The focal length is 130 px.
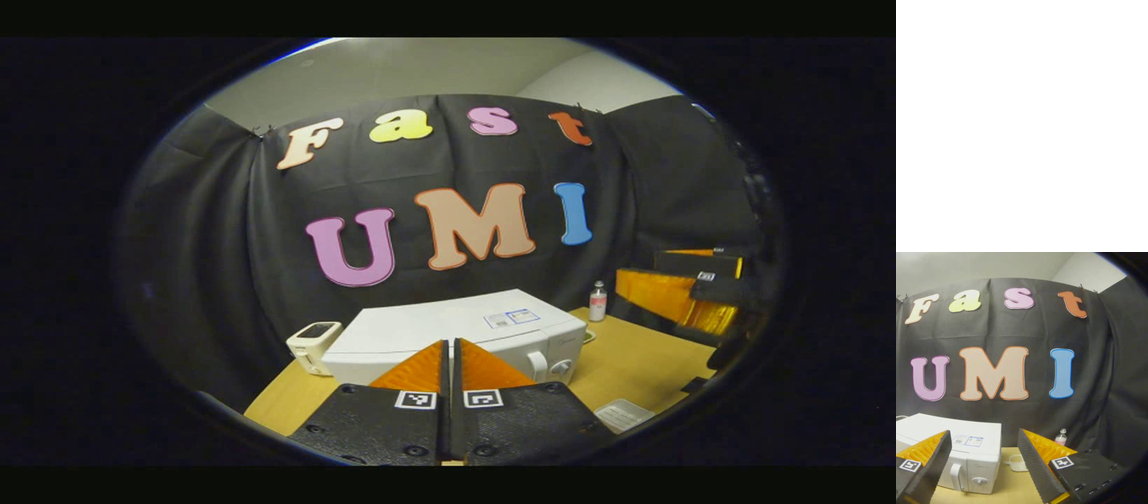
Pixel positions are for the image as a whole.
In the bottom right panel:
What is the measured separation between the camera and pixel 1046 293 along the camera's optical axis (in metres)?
0.705

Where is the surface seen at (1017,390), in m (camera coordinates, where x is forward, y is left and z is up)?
(0.669, 0.021, -0.072)

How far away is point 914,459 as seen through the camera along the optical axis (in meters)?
0.053

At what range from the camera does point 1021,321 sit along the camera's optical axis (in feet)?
2.238

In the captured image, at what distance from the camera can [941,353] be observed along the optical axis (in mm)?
618

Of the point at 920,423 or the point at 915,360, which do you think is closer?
the point at 920,423

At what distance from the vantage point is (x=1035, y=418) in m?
0.687

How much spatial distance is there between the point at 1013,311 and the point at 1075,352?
17.90 inches

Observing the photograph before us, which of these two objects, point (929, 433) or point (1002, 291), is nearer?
point (929, 433)

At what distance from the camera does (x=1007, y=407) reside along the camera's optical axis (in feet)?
2.172

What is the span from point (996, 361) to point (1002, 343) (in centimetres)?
11.9

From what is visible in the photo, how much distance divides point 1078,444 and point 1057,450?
2.928 ft

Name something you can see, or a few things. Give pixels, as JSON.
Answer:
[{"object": "round dial", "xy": [980, 481]}]

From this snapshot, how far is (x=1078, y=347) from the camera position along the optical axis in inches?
28.35

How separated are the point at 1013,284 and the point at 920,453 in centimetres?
104.4

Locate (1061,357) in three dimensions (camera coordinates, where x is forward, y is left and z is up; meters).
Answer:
(0.706, -0.230, 0.132)

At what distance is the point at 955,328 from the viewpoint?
63.4 centimetres
